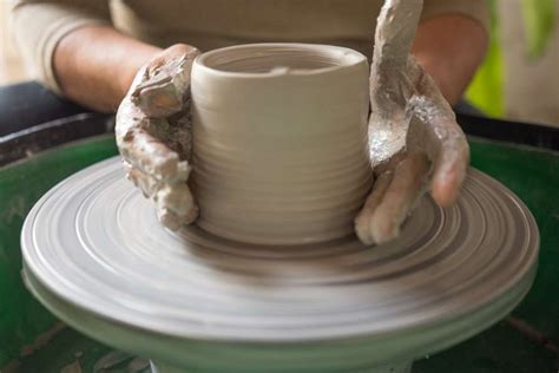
1. need width of the clay cylinder at (281,141)
Roughly 5.1 inches.
